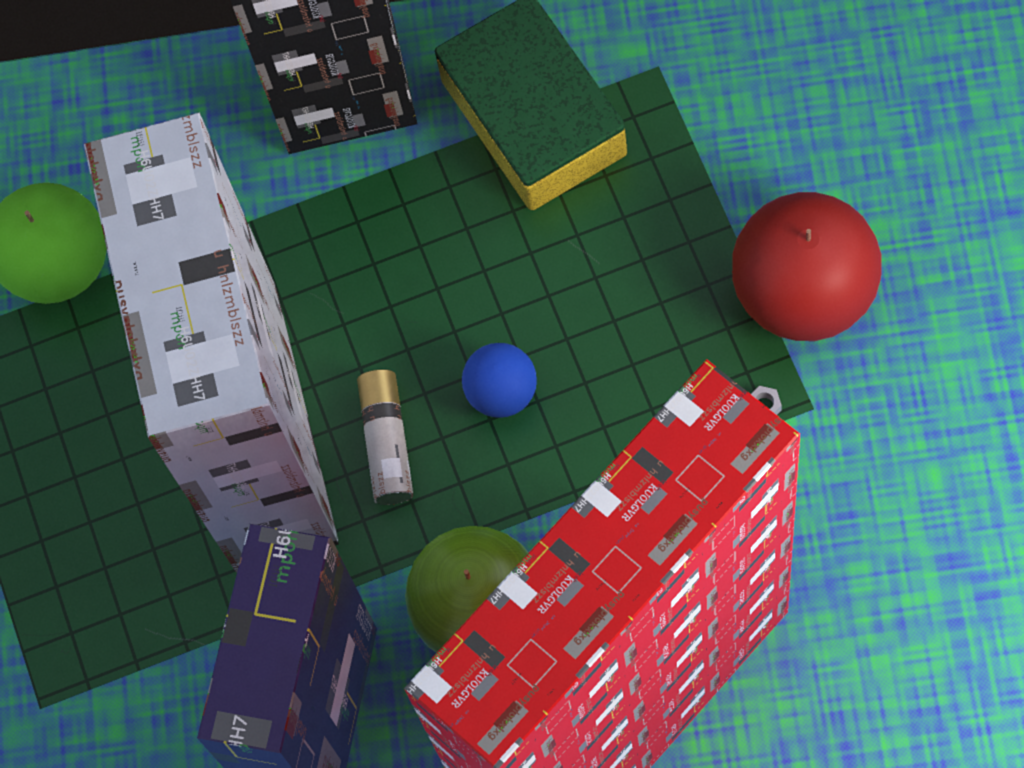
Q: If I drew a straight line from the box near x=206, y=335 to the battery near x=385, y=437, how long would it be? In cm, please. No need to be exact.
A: 21
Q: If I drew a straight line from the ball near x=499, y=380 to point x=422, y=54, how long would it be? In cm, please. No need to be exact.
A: 22
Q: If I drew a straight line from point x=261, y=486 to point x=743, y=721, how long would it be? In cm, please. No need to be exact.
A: 28
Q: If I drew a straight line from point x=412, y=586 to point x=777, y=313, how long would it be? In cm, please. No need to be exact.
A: 24
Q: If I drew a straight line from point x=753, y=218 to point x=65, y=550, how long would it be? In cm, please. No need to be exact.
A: 41
